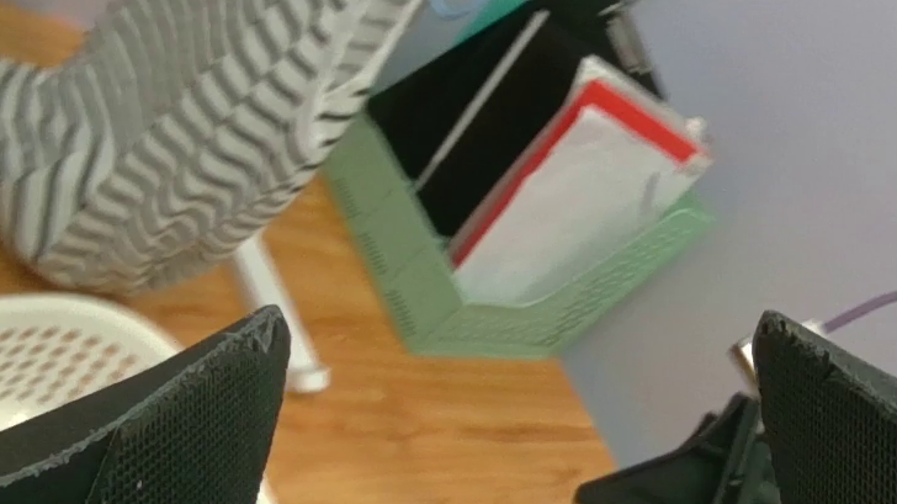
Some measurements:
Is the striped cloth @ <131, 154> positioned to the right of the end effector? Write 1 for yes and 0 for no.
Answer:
0
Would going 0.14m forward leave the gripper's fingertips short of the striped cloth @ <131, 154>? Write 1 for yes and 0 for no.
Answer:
1
